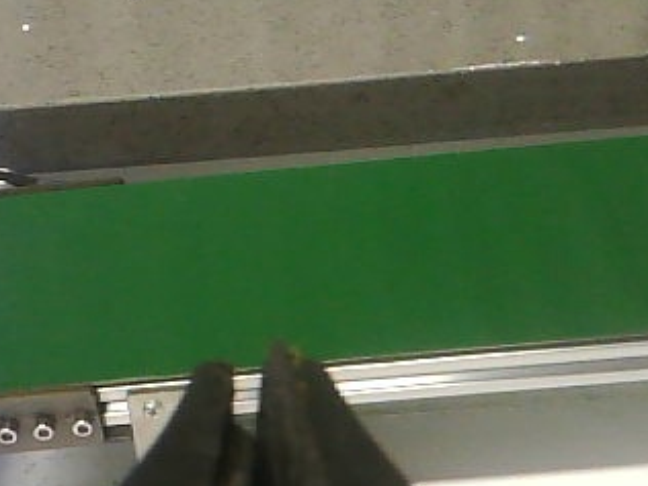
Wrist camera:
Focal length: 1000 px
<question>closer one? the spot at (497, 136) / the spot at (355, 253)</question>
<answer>the spot at (355, 253)</answer>
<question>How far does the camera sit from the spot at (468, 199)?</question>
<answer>0.479 meters</answer>
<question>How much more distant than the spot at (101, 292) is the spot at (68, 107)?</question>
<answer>0.100 meters</answer>
